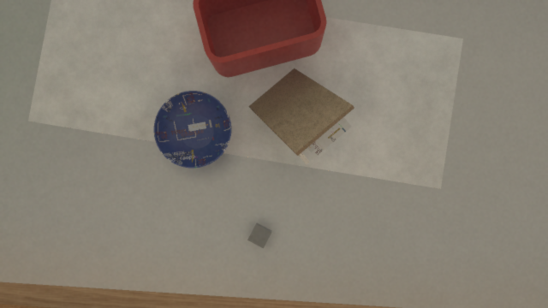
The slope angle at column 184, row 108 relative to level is 38°.
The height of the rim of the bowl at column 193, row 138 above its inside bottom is 0.040 meters.
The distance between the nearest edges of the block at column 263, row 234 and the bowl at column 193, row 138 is 0.115 meters.
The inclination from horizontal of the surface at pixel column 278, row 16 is 0°.
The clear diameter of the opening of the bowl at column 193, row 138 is 0.115 meters.
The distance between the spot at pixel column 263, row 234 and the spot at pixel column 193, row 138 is 0.190 meters.
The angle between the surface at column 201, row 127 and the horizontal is 0°.
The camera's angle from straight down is 3°.
